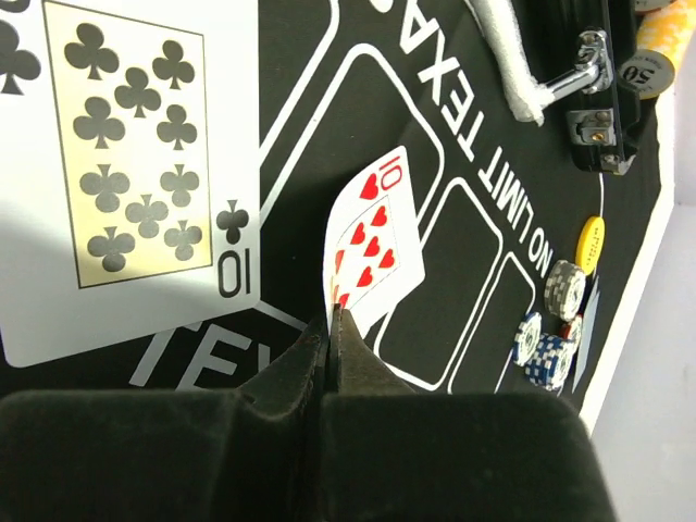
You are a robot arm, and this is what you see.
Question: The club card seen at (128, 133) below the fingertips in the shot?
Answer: no

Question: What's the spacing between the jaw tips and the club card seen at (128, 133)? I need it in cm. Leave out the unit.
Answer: 8.5

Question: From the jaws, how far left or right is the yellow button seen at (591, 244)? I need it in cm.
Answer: right 20.5

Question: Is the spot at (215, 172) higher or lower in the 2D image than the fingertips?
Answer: higher

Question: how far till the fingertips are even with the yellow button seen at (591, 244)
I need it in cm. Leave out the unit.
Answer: 15.4

